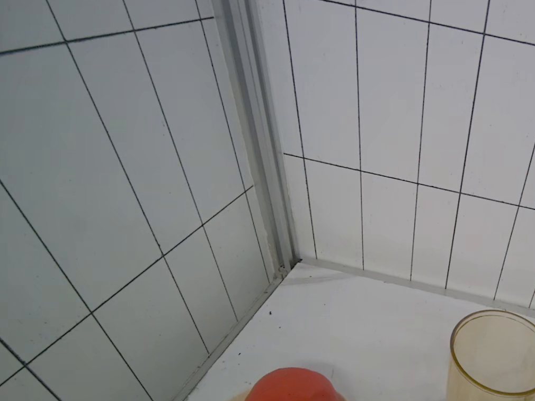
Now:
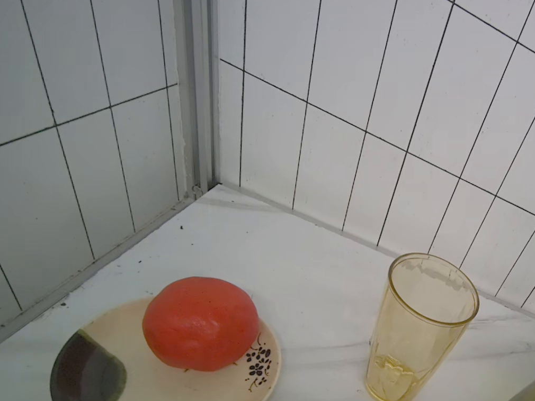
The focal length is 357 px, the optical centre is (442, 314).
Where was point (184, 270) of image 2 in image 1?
[274, 356]
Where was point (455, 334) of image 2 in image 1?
[532, 399]
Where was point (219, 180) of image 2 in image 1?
[299, 257]
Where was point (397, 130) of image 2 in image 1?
[447, 174]
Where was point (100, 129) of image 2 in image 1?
[197, 246]
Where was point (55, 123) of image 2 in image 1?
[163, 254]
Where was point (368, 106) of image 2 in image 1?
[416, 159]
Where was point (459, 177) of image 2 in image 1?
[518, 205]
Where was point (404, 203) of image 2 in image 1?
[465, 242]
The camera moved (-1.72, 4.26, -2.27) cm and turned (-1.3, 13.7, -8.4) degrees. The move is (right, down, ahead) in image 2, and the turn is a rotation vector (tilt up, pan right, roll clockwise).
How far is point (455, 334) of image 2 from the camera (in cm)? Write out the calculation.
Same point in image 1: (532, 399)
Lens distortion: small, but non-square pixels can throw off triangulation
Depth ≈ 30.0 cm
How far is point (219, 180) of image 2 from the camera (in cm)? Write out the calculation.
Same point in image 1: (299, 257)
Lens distortion: small, but non-square pixels can throw off triangulation
Depth ≈ 51.7 cm
